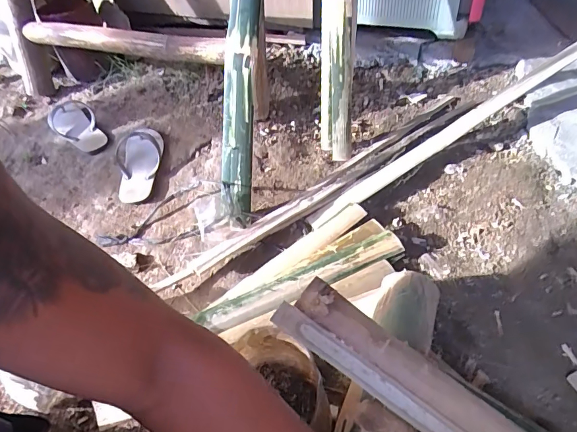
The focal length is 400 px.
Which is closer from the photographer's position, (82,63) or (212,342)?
(212,342)

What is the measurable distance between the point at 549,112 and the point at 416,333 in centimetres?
86.2

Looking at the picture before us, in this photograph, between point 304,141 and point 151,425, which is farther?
point 304,141

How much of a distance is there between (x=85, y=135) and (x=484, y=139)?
1.037 metres

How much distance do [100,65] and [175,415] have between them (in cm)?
123.0

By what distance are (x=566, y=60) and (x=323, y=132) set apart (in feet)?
2.159

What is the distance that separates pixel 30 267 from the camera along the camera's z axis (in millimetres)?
191

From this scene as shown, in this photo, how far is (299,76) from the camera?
126.7 cm

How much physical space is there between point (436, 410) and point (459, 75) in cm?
112.1

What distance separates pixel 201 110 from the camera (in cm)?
112.7

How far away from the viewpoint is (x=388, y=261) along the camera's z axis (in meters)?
0.725

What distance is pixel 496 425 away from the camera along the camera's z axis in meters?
0.494

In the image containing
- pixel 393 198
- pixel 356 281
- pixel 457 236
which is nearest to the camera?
pixel 356 281

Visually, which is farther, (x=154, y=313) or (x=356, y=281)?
(x=356, y=281)

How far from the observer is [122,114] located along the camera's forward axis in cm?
118.2

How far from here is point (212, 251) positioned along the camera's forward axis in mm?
772

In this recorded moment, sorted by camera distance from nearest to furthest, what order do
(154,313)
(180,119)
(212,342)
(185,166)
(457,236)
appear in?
(154,313) < (212,342) < (457,236) < (185,166) < (180,119)

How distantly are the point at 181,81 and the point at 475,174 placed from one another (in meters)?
0.899

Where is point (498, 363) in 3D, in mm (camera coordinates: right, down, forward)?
(320, 224, 615)

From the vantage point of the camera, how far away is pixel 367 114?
111.8cm

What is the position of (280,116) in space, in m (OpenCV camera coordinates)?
(-0.021, -0.259, 1.055)

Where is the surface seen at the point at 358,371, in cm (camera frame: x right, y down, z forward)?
(8.5, 18.9, 48.8)

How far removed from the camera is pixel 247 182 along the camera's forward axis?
0.811m
